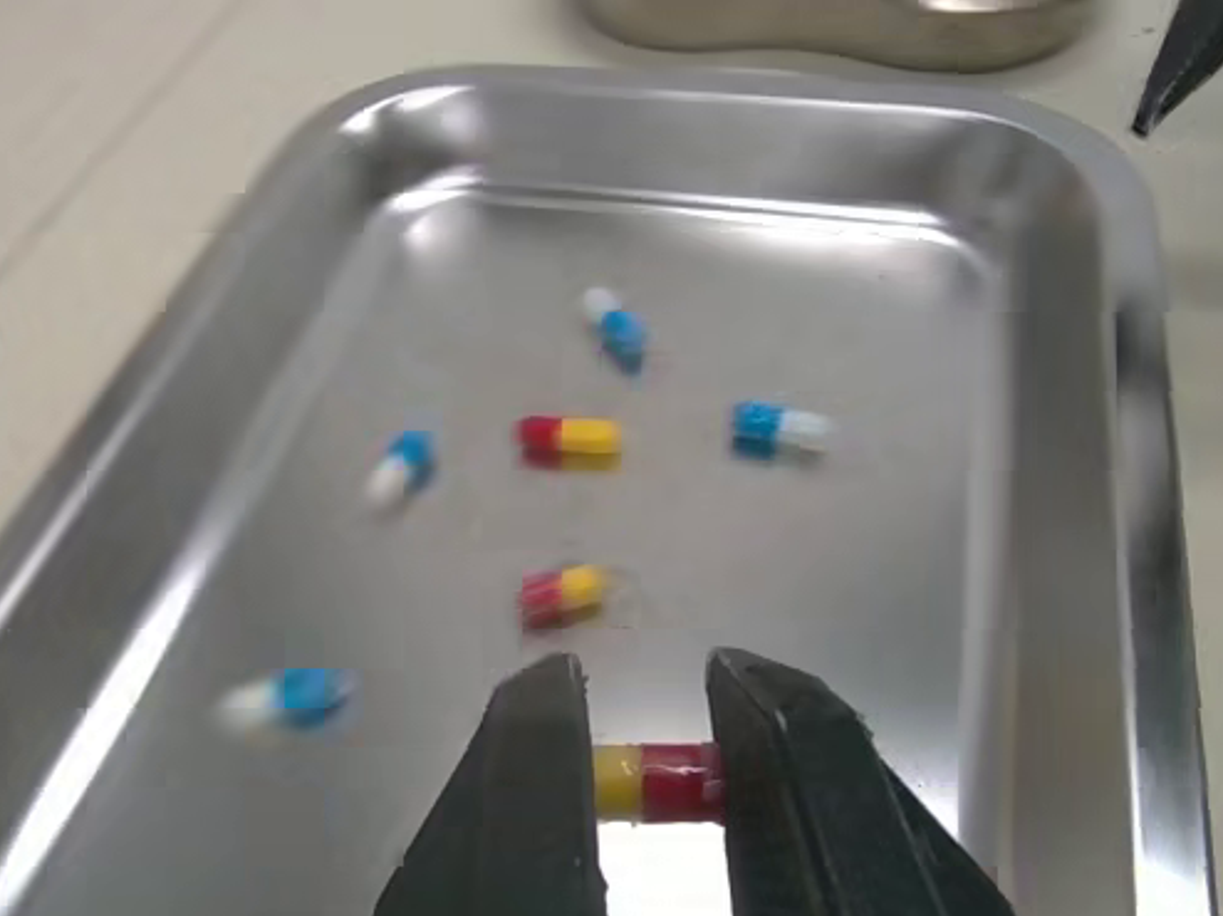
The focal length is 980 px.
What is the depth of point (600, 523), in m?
0.200
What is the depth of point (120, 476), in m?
0.199
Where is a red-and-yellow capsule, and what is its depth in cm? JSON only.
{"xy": [657, 781], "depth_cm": 9.6}
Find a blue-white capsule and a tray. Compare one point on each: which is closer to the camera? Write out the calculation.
Blue-white capsule: pixel (768, 429), depth ≈ 20.8 cm
Tray: pixel (70, 912), depth ≈ 16.1 cm
Compare the depths: 16.1 < 20.8
Closer: tray
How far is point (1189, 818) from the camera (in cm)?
13.6
